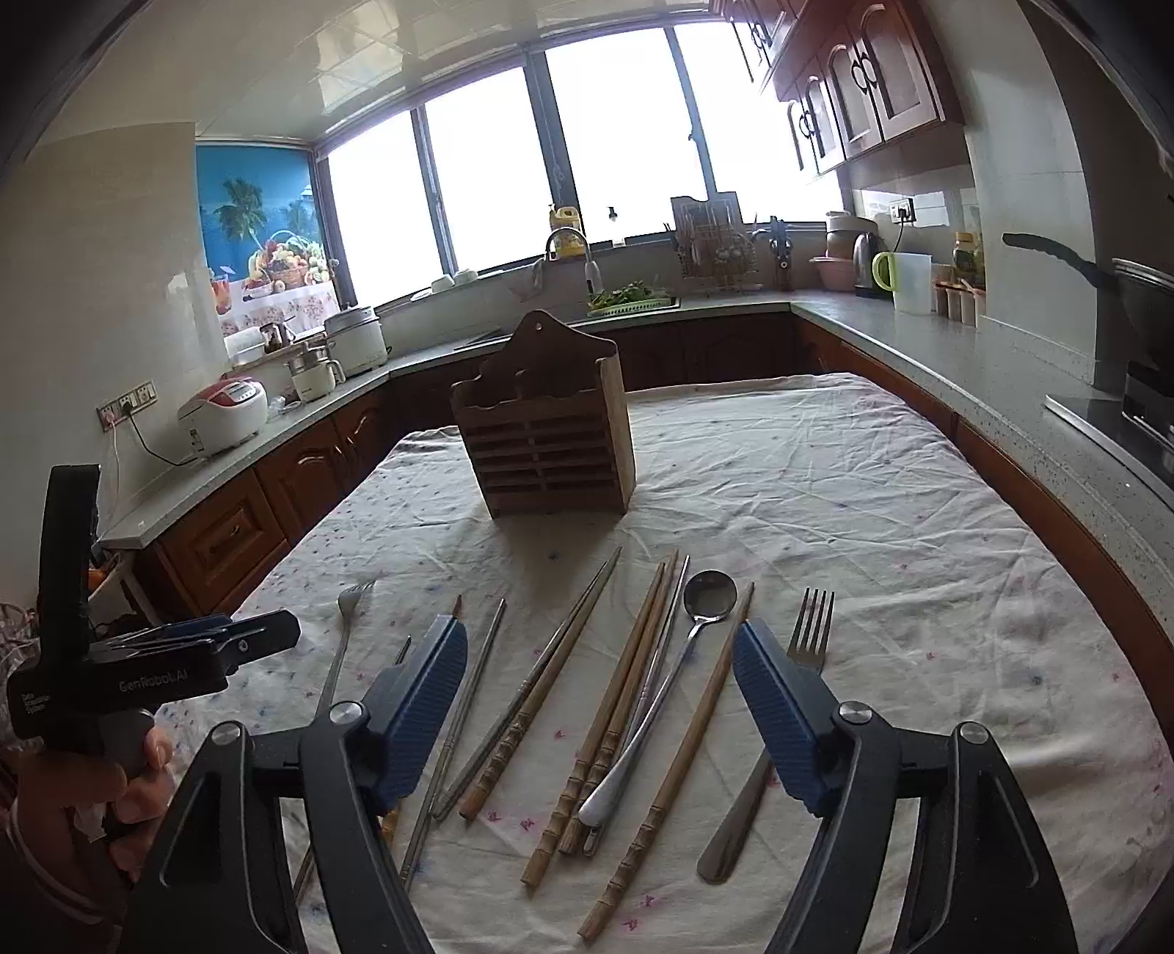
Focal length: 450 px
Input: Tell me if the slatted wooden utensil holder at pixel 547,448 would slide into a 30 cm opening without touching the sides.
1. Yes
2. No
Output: 1. Yes
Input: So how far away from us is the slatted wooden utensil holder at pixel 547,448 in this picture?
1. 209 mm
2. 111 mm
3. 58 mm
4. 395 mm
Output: 4. 395 mm
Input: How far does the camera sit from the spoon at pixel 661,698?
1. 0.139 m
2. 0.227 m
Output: 2. 0.227 m
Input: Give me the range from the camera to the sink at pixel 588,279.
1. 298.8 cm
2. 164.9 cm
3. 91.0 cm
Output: 2. 164.9 cm
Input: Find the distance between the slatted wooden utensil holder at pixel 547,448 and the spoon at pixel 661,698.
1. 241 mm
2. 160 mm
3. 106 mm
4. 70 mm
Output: 1. 241 mm
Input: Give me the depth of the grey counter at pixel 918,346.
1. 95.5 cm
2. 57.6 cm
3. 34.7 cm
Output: 2. 57.6 cm
